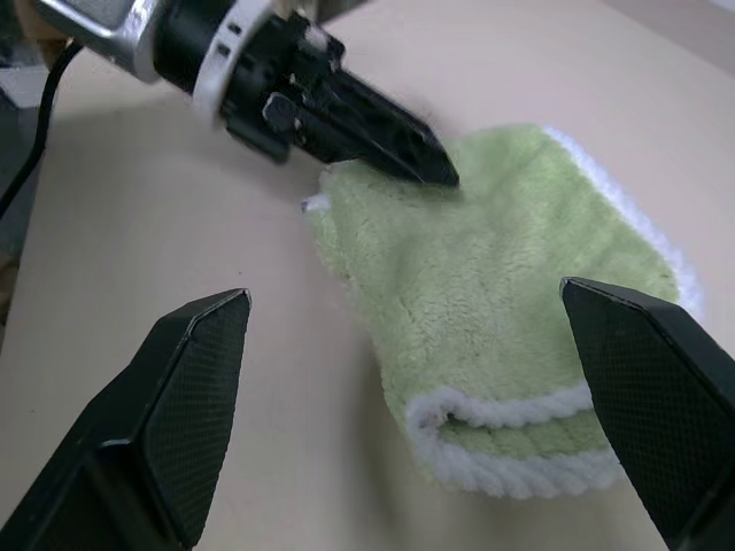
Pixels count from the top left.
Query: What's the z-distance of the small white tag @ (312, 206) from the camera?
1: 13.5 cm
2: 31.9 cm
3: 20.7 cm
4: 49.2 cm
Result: 3
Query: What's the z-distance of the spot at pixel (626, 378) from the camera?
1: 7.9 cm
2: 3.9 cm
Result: 1
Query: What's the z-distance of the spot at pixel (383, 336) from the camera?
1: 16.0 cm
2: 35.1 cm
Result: 1
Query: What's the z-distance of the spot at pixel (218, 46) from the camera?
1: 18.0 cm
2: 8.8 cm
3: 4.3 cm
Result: 1
